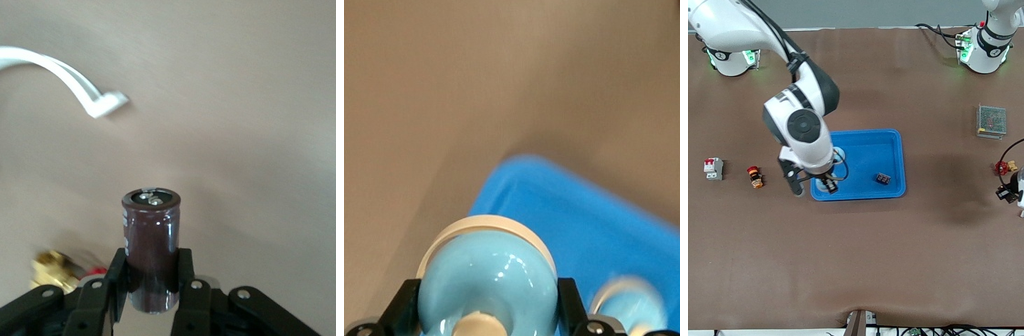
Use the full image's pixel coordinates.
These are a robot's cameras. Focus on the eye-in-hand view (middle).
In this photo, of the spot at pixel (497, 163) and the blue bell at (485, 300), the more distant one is the spot at pixel (497, 163).
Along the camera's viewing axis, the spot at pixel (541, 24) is 301 mm out.
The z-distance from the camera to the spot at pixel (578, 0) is 299 mm.
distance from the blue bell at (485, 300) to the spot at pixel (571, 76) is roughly 229 mm
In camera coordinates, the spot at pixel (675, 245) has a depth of 296 mm.
